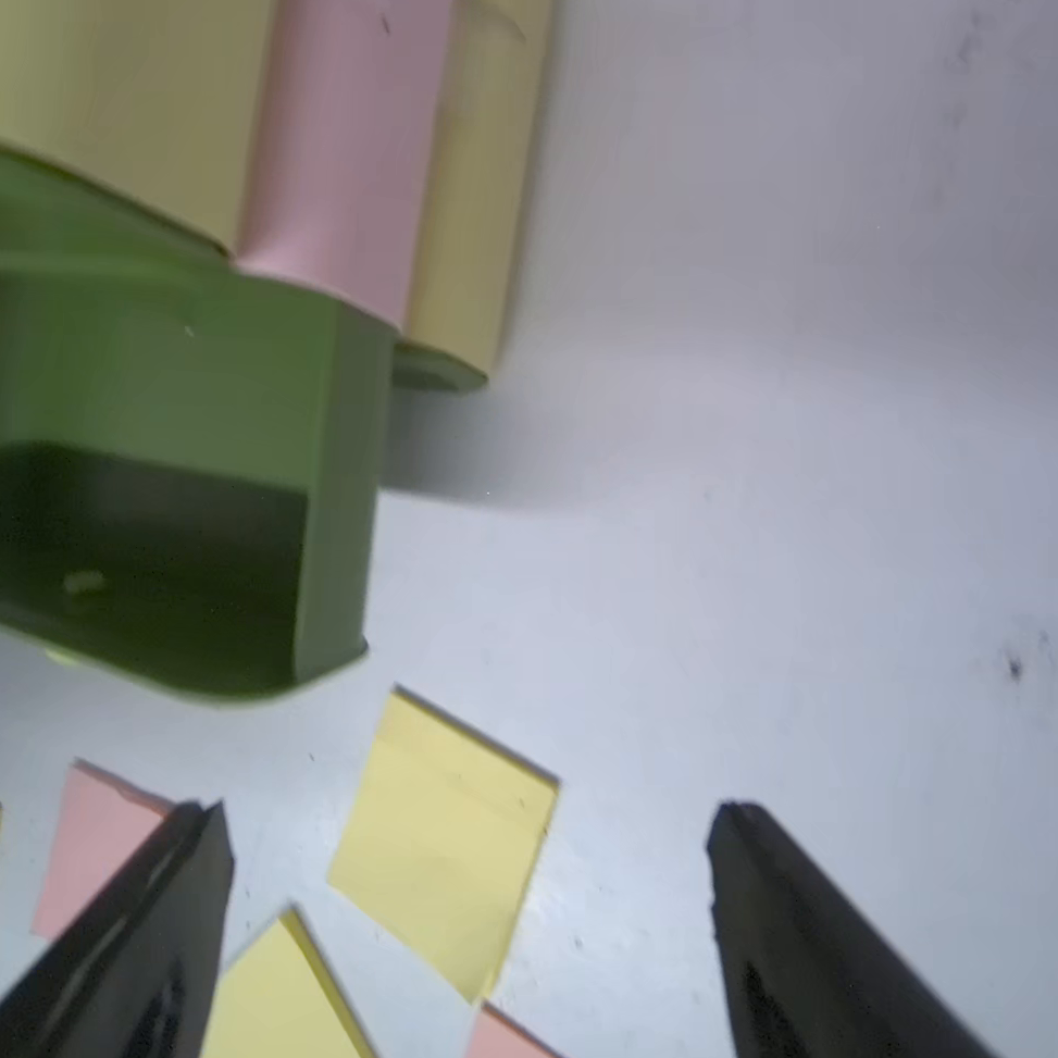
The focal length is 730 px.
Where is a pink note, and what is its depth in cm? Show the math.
Pixel: (109, 813)
Edges: (47, 938), (122, 783)
Size in the image = √((122 − 47)² + (938 − 783)²) = 172 px
Real size ≈ 8.5 cm
Distance from the camera = focal length × real size / size in the image = 730 × 8.5 / 172 = 36.1 cm
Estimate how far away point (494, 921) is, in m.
0.28
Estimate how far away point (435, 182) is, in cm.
23.0
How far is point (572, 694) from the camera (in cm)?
27.6
